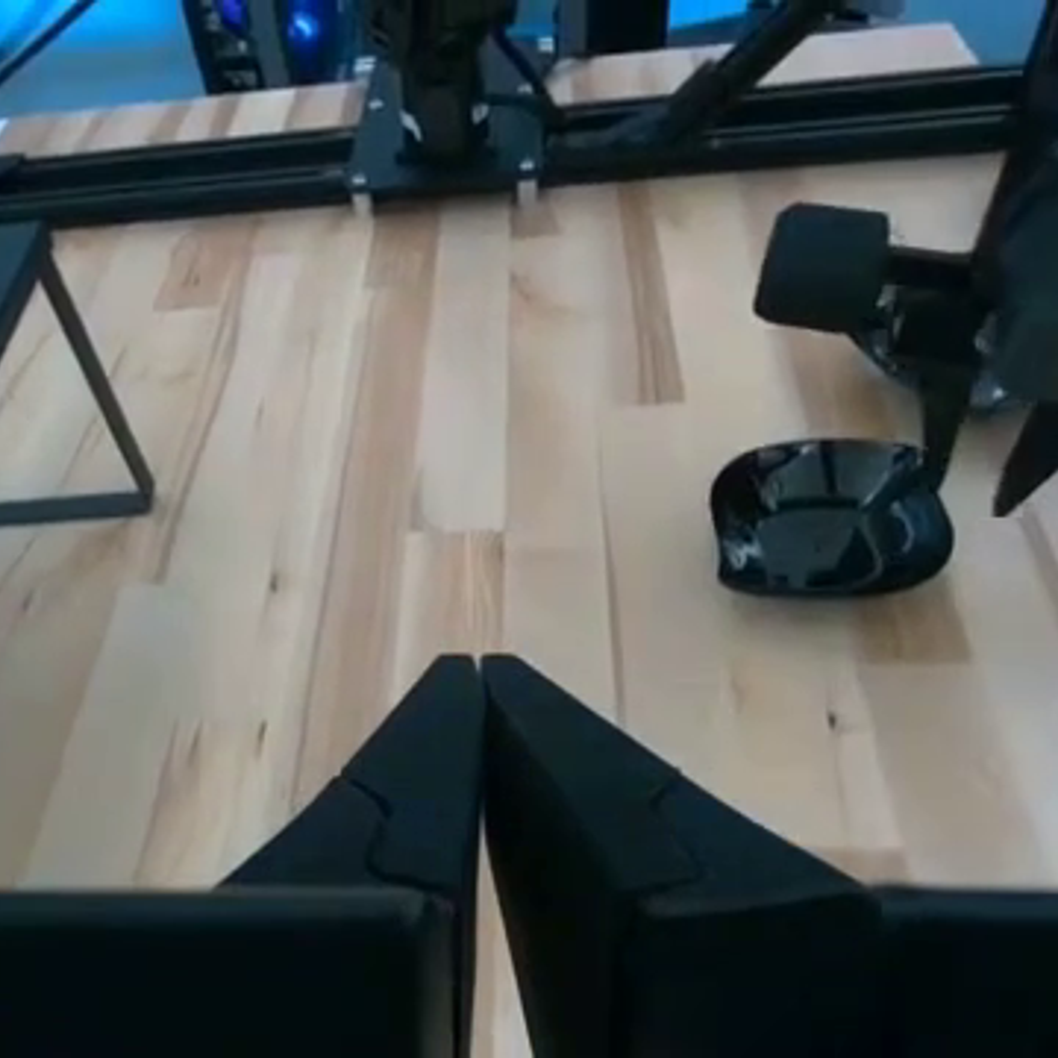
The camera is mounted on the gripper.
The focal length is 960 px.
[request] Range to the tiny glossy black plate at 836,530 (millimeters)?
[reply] 379 millimeters.
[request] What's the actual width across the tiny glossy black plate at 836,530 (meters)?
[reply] 0.088 meters.
